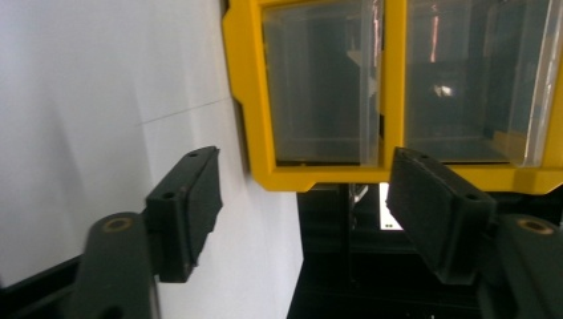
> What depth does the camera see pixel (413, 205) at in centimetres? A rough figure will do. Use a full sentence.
The camera depth at pixel (413, 205) is 9 cm.
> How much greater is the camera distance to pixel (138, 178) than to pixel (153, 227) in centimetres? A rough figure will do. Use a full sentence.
Depth-wise, pixel (138, 178) exceeds pixel (153, 227) by 5 cm.
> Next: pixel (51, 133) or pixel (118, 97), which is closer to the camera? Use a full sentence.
Of pixel (51, 133) and pixel (118, 97), the camera is closer to pixel (51, 133).
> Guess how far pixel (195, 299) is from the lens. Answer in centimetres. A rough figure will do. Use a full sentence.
The photo places pixel (195, 299) at a depth of 16 cm.
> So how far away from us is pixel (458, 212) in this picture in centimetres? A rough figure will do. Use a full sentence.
Relative to the camera, pixel (458, 212) sits at a depth of 7 cm.
